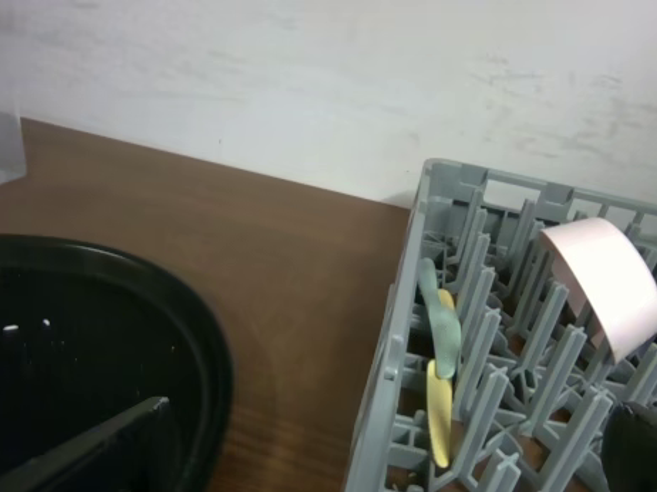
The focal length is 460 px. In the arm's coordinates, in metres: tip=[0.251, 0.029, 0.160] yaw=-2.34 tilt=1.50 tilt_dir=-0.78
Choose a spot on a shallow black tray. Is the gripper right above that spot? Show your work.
Shallow black tray: at (80, 334)
Where the gripper would land: below the picture
Gap right in the picture ≈ -0.200 m
Gap up in the picture ≈ 0.192 m
Picture right, in the arm's axes = (cos(yaw), sin(yaw)) = (cos(-2.34), sin(-2.34)) = (-0.696, -0.718)
Picture up, in the arm's axes = (-sin(yaw), cos(yaw)) = (0.718, -0.696)
Move = gap right * picture right + gap up * picture up = -0.200 * (-0.696, -0.718) + 0.192 * (0.718, -0.696) = (0.277, 0.010) m
Goal = tip + move = (0.251, 0.029) + (0.277, 0.010) = (0.528, 0.039) m
Distance to move = sqrt(0.277^2 + 0.010^2) = 0.277 m
Lined up (within 0.02 m)? 0.277 >= 0.02, so no
